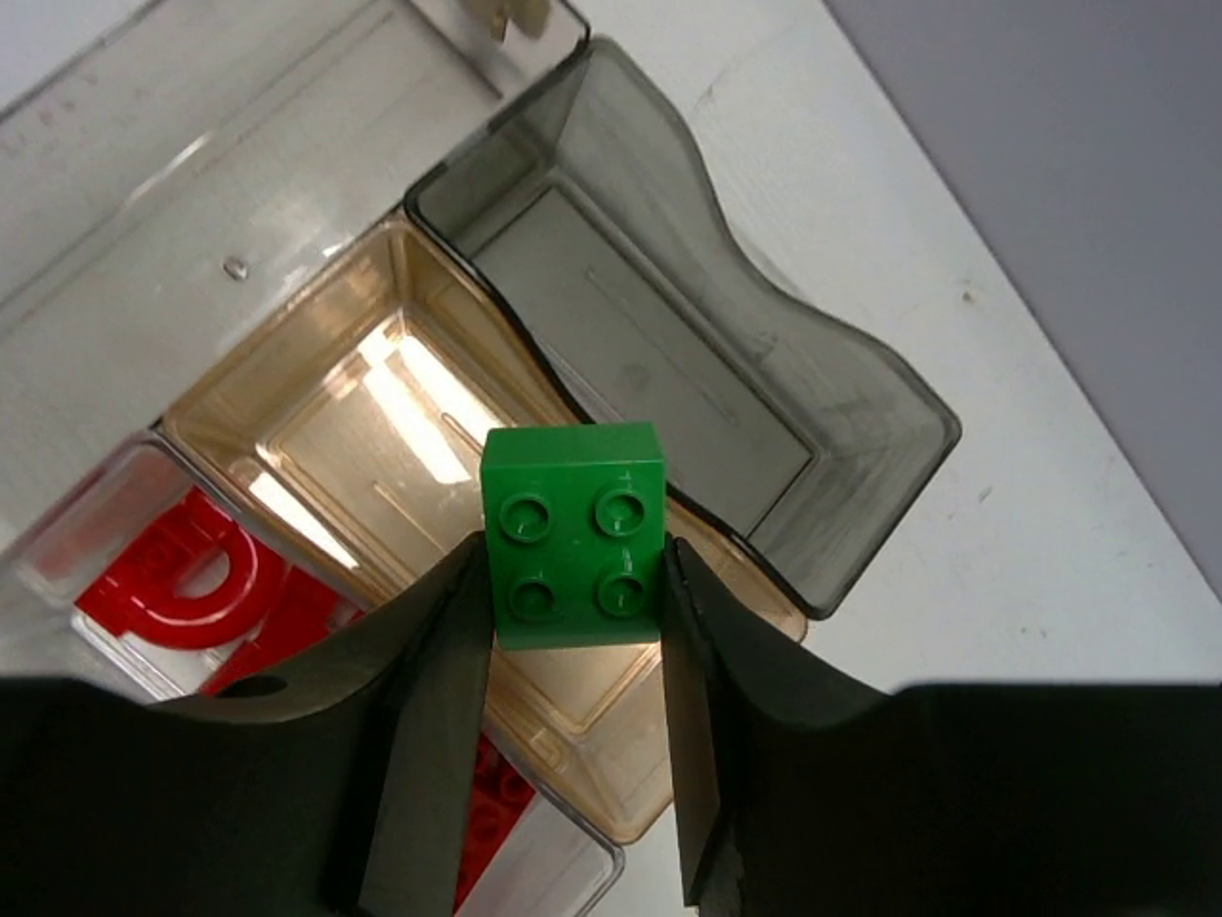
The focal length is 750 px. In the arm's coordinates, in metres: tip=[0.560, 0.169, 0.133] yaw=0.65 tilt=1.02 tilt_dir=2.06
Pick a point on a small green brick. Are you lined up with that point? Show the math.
Small green brick: pixel (575, 495)
Going straight down, the gripper lands at: (579, 552)
Error right in the picture: about -0.005 m
Error up in the picture: about 0.010 m
Picture right, in the arm's axes = (cos(yaw), sin(yaw)) = (cos(0.65), sin(0.65)) = (0.796, 0.605)
Picture up, in the arm's axes = (-sin(yaw), cos(yaw)) = (-0.605, 0.796)
Move = error right * picture right + error up * picture up = -0.005 * (0.796, 0.605) + 0.010 * (-0.605, 0.796) = (-0.010, 0.005) m
Goal = tip + move = (0.560, 0.169) + (-0.010, 0.005) = (0.550, 0.174) m
Distance to move = sqrt((-0.010)^2 + 0.005^2) = 0.011 m
Lined up (within 0.02 m)? 0.011 < 0.02, so yes
